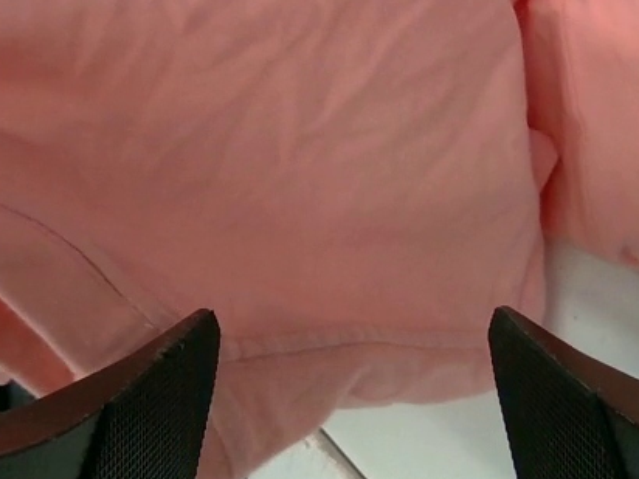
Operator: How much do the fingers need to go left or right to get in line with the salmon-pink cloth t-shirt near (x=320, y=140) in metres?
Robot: left by 0.010
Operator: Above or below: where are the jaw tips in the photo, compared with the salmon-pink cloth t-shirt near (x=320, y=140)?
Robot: below
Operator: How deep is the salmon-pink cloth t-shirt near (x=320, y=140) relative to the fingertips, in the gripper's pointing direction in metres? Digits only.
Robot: 0.043
